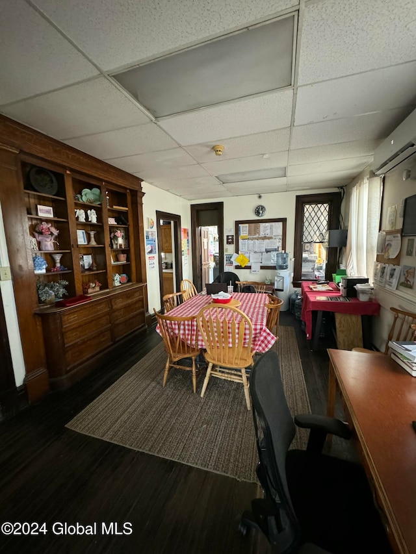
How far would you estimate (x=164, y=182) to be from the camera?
3740 mm

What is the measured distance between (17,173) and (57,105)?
733 millimetres

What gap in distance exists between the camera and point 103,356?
275 cm

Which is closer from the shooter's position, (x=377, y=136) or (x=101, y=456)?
(x=101, y=456)

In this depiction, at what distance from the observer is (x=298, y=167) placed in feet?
10.1

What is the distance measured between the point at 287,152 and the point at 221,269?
9.80 ft

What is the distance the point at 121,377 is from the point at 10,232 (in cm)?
176

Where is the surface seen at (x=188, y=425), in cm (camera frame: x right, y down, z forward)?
(-15, 119, 176)

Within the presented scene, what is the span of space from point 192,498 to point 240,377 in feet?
3.18

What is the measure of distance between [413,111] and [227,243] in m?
3.61

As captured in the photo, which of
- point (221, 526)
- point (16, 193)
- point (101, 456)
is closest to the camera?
point (221, 526)

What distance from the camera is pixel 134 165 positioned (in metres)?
2.91

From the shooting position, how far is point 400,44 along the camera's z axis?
1.15 m

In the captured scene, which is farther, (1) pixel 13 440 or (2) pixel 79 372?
(2) pixel 79 372

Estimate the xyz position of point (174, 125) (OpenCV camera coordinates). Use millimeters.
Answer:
(-291, -1324, 1906)

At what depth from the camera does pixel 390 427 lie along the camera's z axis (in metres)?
0.87

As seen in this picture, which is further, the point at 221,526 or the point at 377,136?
the point at 377,136

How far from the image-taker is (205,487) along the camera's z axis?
1.31 m

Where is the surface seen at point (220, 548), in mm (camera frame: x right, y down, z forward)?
(61, 1311, 1057)

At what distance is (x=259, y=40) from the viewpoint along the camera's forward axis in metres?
1.13

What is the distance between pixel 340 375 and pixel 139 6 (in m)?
2.05

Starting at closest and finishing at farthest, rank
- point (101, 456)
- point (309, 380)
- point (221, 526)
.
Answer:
point (221, 526) < point (101, 456) < point (309, 380)

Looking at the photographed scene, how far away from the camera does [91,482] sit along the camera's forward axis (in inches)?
53.5
